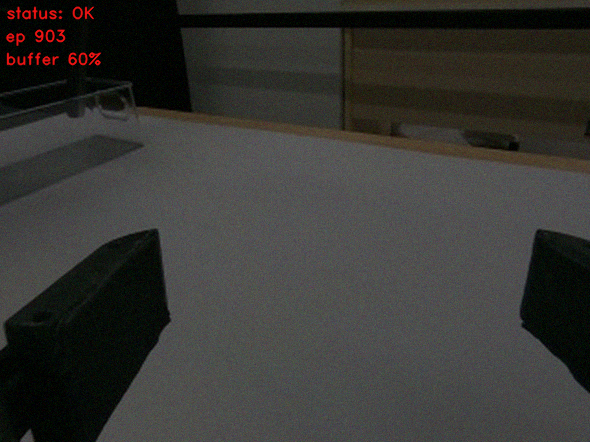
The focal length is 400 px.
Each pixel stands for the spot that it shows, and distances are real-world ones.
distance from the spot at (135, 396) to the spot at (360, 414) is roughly 4.1 in
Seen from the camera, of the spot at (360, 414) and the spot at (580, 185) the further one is the spot at (580, 185).
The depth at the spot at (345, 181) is 14.8 in.
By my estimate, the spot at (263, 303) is 9.4 in from the camera.
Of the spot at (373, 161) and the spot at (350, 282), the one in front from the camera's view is the spot at (350, 282).
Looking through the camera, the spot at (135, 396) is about 7.4 in away.
